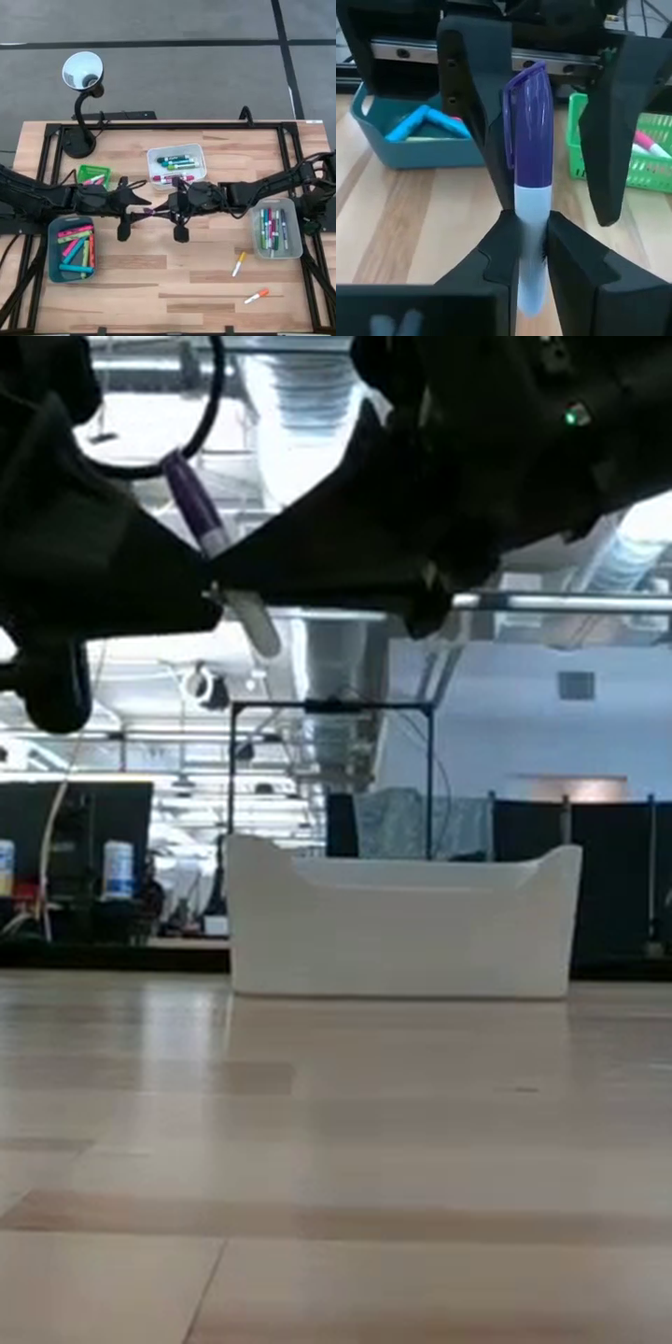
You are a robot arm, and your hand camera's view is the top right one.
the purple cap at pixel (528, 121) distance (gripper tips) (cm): 3.8
